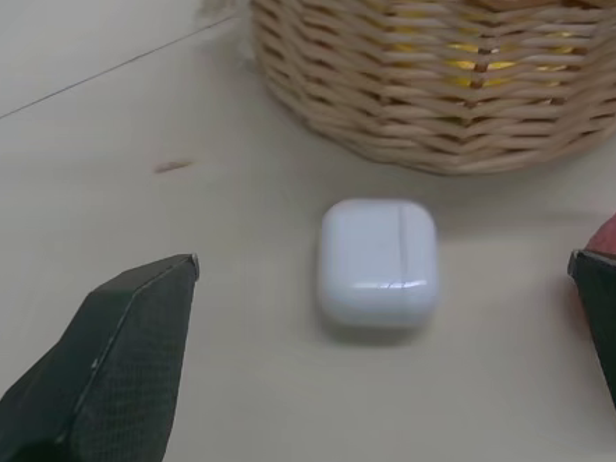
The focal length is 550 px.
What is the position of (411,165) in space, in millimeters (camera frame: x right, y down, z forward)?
(45, -28, 237)

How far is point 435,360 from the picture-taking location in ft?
0.619

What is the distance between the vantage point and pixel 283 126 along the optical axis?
0.259m

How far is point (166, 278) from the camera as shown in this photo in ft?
0.283

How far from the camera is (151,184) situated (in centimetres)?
24.3

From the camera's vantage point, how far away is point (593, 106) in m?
0.209

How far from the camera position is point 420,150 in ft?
0.738

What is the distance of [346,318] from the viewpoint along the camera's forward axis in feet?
0.626

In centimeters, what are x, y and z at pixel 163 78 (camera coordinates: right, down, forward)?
(-7.4, -7.8, 28.3)

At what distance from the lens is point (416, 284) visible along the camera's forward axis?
191 millimetres

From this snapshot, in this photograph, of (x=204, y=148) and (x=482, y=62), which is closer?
(x=482, y=62)

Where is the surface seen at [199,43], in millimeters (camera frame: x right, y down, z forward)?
(-58, -101, 298)

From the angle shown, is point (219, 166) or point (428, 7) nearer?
point (428, 7)

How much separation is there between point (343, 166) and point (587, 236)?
104mm

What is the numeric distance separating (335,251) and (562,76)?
0.335 ft

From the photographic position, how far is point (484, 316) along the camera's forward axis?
198 millimetres

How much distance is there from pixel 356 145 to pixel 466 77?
6.2cm

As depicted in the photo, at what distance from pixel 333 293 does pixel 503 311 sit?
6.4 cm

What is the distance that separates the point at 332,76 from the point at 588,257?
0.146 meters

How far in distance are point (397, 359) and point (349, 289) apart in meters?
0.030
